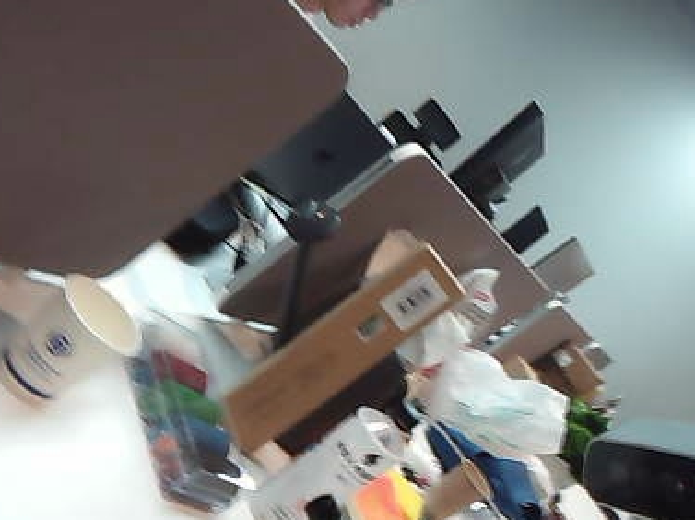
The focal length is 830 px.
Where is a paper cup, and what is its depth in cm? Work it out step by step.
Pixel: (80, 329)
Opposite edges: (20, 396), (115, 300)
Apparent size = sqrt((115 - 20)**2 + (396 - 300)**2) = 135 px
Real size ~ 10.0 cm
Depth = focal length * real size / apparent size = 830 * 10.0 / 135 = 61.5 cm
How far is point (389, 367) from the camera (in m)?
1.006
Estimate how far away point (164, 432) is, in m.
0.750
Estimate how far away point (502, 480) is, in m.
1.467
